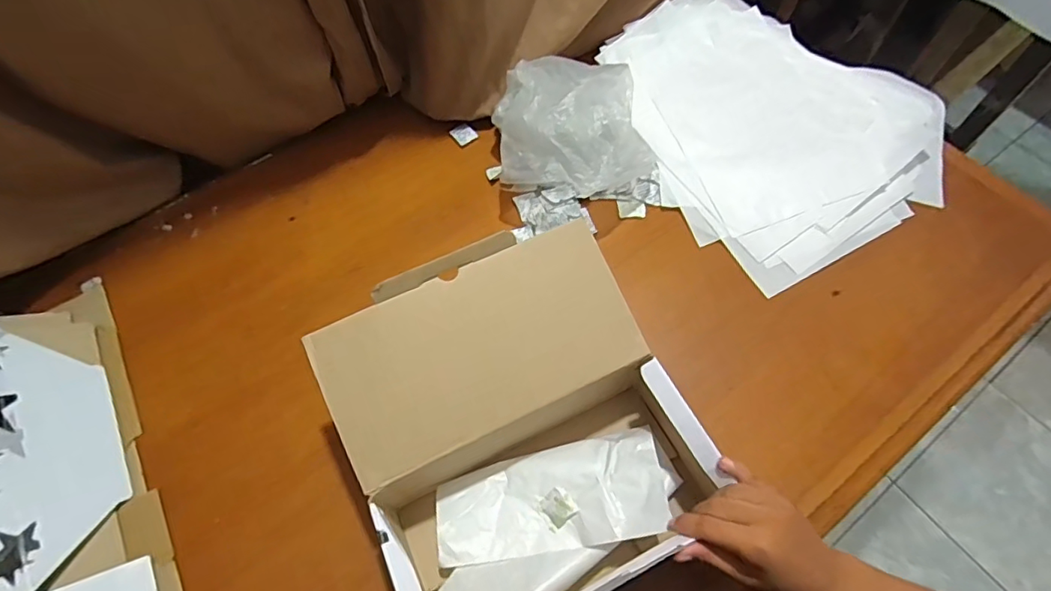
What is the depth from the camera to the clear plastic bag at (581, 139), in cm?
66.6
